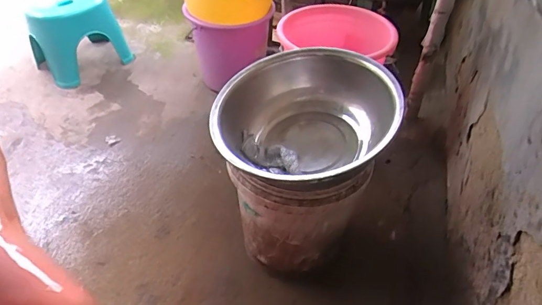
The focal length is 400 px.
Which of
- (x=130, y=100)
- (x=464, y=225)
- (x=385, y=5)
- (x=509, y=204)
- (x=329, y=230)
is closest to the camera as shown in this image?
(x=509, y=204)

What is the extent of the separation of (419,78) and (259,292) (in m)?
0.83

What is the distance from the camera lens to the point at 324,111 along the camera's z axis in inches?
36.20

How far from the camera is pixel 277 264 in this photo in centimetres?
96.9

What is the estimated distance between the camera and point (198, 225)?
1.11 metres

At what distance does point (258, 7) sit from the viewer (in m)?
1.30

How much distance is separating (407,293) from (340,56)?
2.003 ft

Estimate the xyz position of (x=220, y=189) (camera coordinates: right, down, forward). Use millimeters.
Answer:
(-147, 109, 1161)

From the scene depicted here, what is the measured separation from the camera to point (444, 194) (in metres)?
1.18

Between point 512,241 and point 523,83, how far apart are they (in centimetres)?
31.6

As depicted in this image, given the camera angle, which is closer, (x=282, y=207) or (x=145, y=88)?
(x=282, y=207)

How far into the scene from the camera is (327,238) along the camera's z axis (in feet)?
2.88

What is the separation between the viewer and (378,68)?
818mm

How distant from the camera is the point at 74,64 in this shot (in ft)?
5.09

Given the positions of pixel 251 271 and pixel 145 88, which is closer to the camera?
pixel 251 271

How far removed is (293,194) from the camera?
74.2cm

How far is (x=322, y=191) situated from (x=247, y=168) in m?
0.15

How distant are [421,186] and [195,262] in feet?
2.29

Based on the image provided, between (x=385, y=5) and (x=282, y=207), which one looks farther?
(x=385, y=5)

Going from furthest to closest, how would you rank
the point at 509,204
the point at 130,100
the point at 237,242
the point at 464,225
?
1. the point at 130,100
2. the point at 237,242
3. the point at 464,225
4. the point at 509,204

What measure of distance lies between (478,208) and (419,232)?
0.906 feet

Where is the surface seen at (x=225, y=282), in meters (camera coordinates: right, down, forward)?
(-0.115, 0.330, 1.012)

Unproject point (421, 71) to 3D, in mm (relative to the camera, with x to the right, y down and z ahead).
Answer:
(481, -258, 1272)
